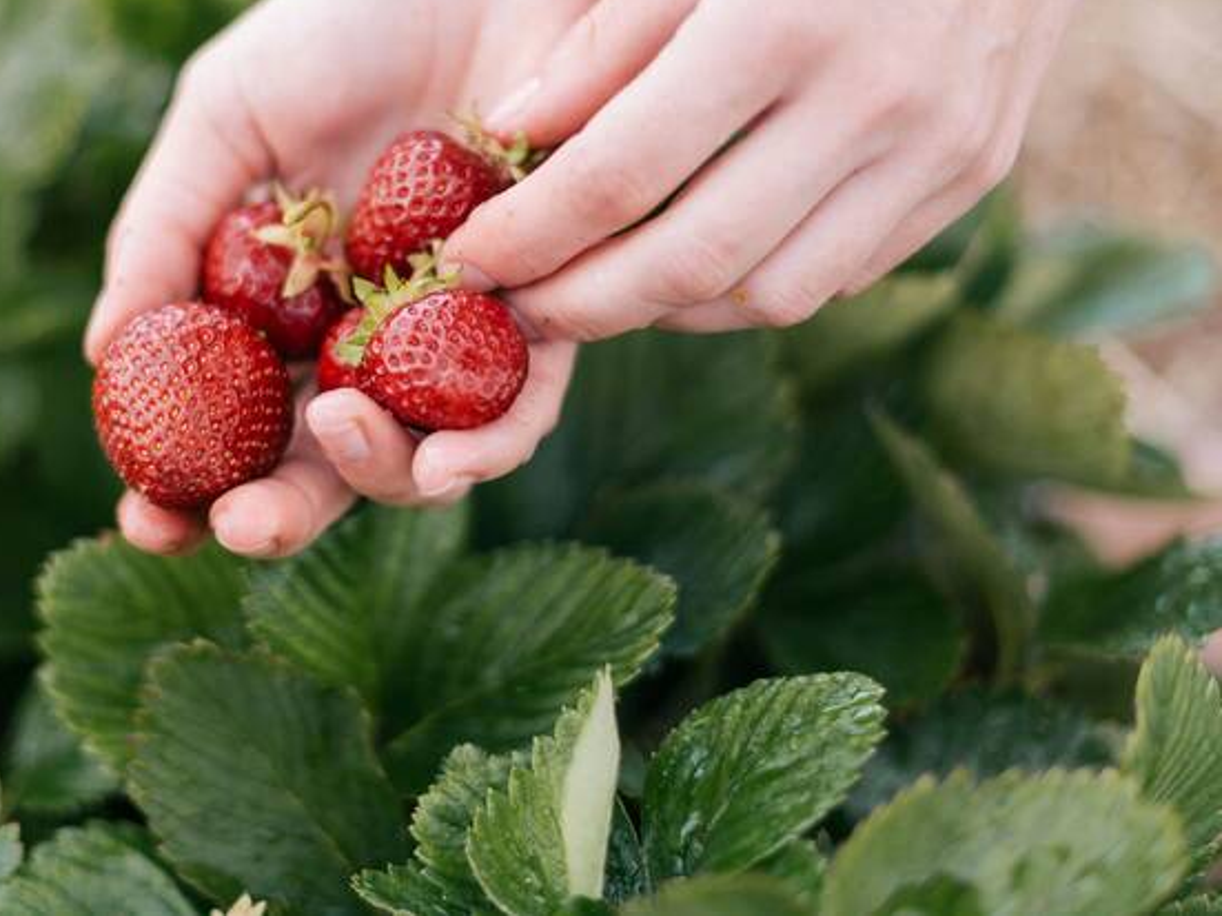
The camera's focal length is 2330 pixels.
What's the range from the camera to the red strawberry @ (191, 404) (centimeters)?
About 43.2 centimeters from the camera.
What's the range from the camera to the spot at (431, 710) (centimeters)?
About 45.4 centimeters from the camera.
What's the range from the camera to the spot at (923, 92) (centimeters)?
About 40.7 centimeters from the camera.
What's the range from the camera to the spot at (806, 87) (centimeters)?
About 40.8 centimeters from the camera.
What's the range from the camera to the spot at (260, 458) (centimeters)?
About 44.6 centimeters from the camera.
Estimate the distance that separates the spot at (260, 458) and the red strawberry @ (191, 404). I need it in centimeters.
They're about 2.1 centimeters apart.
